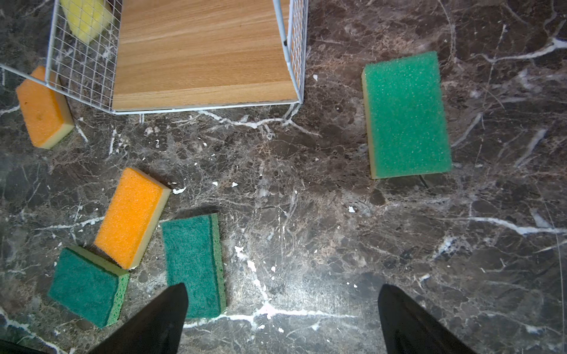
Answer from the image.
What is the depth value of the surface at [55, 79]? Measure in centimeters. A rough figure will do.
35 cm
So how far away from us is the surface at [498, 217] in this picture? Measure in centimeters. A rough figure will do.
20 cm
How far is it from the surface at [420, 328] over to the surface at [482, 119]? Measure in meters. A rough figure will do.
0.24 m
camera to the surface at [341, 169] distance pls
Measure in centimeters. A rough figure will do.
24 cm
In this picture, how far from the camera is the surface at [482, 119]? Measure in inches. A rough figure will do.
8 in
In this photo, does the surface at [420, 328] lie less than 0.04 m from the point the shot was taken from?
No
